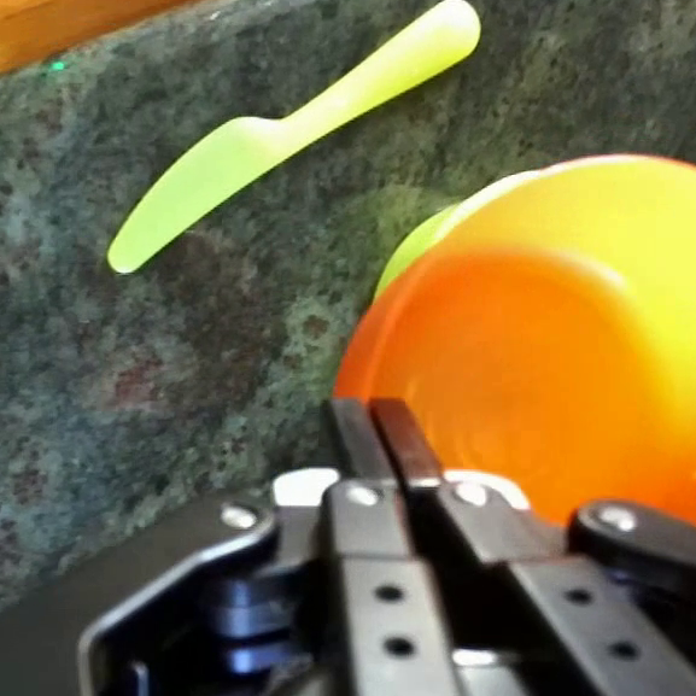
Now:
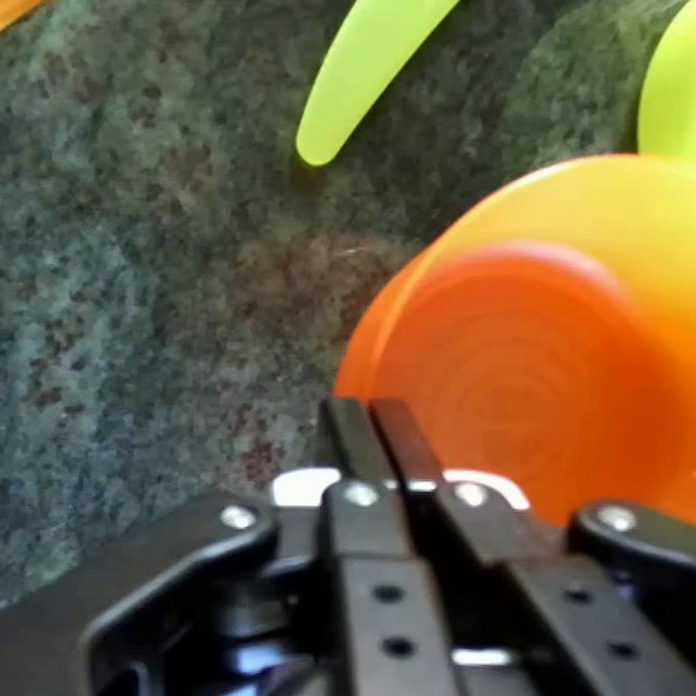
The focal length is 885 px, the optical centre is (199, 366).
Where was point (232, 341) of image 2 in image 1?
[24, 388]
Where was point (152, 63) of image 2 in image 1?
[11, 167]
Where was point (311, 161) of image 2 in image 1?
[117, 269]
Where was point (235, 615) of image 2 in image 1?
moved
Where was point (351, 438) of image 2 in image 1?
on the gripper
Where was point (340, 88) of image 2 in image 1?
[151, 220]
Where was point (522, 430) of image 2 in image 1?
hidden
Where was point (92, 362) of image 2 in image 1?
out of view
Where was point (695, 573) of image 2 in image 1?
on the gripper
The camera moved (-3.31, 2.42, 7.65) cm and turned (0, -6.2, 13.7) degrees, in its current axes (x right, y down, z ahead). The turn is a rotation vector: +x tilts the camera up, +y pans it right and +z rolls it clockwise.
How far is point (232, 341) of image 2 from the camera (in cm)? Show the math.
Same point in image 1: (24, 388)
Lens distortion: small
Corrected for the turn = (24, 388) rotated by (0, 6.2, -13.7) degrees = (131, 417)
Shift in x = 131 - 232 = -101 px
Pixels from centre = 131 - 199 = -68 px
Depth = (focal length · move right - pixels from centre · move ahead) / shift = (885 · (-3.31) - (-68) · 7.65) / (-101) = (-2929.35 - (-520.2)) / (-101) = -2409.15 / (-101) = 23.9 cm
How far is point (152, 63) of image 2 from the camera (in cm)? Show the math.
Same point in image 1: (11, 167)
Lens distortion: small
Corrected for the turn = (11, 167) rotated by (0, 6.2, -13.7) degrees = (68, 209)
Shift in y = 209 - 63 = 146 px
Pixels from centre = 209 - 366 = -157 px
Depth = (focal length · move down - pixels from centre · move ahead) / shift = (885 · 2.42 - (-157) · 7.65) / 146 = (2141.7 - (-1201.05)) / 146 = 3342.75 / 146 = 22.9 cm
